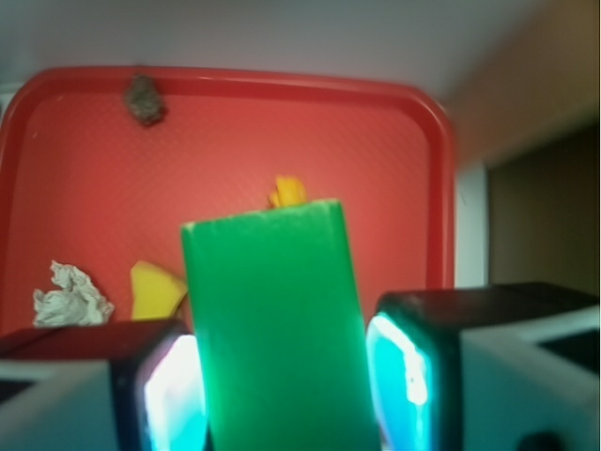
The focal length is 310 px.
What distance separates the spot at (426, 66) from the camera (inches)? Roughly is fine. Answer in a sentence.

The camera is separated from the spot at (426, 66) by 11 in.

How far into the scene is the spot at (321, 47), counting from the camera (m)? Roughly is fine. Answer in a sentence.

Looking through the camera, the spot at (321, 47) is about 0.27 m away.

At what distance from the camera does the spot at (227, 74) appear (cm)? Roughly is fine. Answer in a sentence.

The spot at (227, 74) has a depth from the camera of 29 cm.

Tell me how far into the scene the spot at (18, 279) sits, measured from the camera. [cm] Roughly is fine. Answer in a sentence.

Relative to the camera, the spot at (18, 279) sits at a depth of 27 cm.

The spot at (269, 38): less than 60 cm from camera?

Yes.

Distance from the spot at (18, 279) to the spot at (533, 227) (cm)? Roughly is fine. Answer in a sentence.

Measured point to point, the spot at (533, 227) and the spot at (18, 279) are 46 cm apart.

